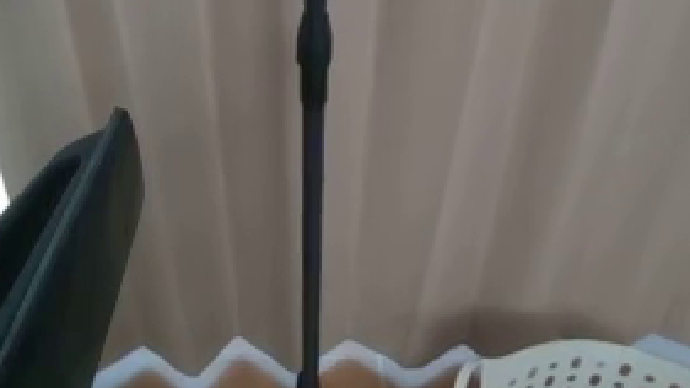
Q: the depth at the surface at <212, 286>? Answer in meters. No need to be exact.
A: 1.31 m.
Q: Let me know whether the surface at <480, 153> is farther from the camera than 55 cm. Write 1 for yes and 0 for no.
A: 1
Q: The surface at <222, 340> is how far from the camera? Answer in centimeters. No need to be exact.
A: 142 cm.
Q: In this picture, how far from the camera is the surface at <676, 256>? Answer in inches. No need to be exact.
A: 52 in.
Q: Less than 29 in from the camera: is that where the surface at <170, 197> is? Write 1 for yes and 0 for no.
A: 0
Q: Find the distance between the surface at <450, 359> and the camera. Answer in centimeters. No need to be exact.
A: 147 cm.
